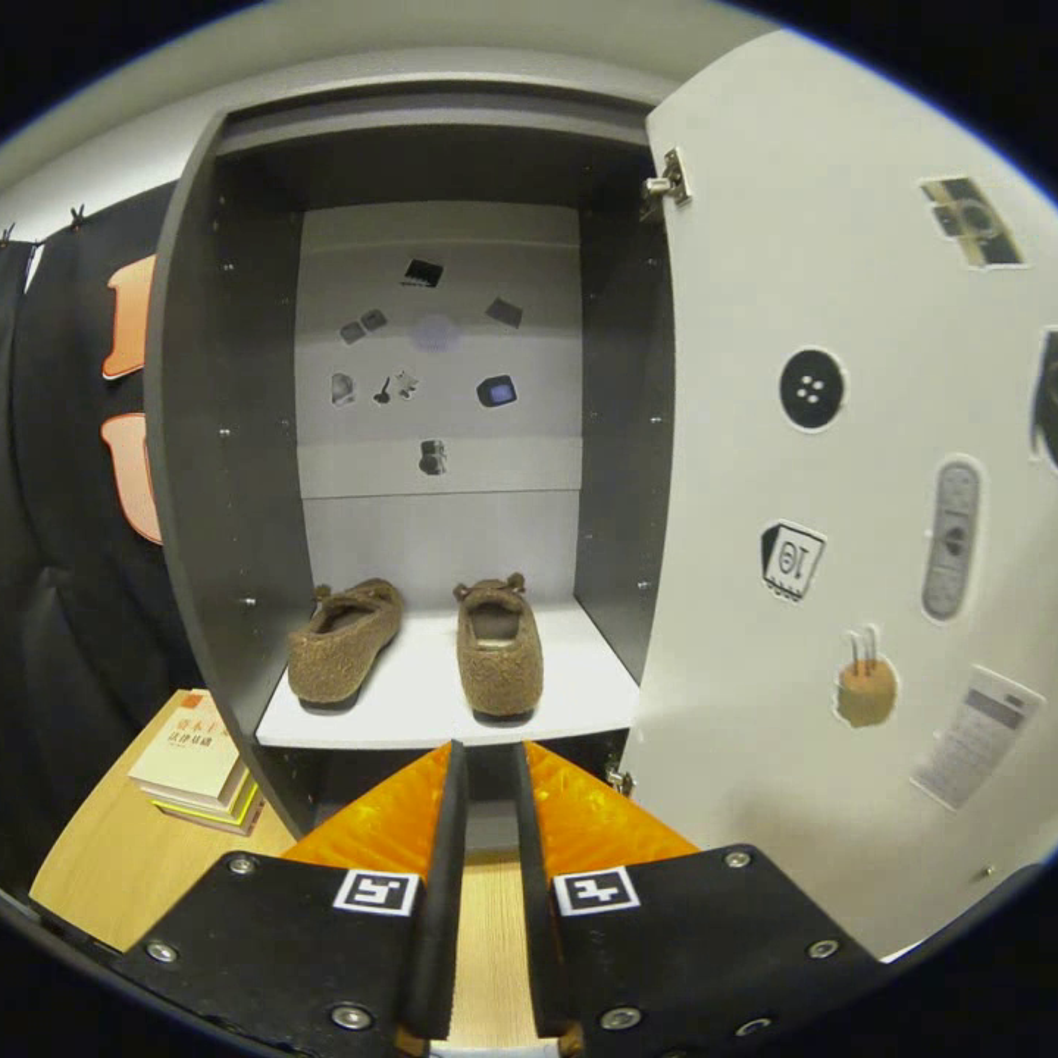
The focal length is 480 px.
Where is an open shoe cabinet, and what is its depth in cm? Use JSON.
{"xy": [224, 485], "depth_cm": 37.3}
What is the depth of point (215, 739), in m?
0.613
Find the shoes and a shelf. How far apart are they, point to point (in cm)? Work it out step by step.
Shoes: at (497, 648), depth ≈ 39.7 cm
Shelf: at (416, 707), depth ≈ 42.6 cm
Offset in the image plane ≈ 10.6 cm
Depth offset = 42.6 - 39.7 = 2.9 cm
Straight-line distance = √(offset in the image plane² + depth offset²) = √(10.6² + 2.9²) = 11.0 cm
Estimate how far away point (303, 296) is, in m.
0.492
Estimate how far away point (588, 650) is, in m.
0.523
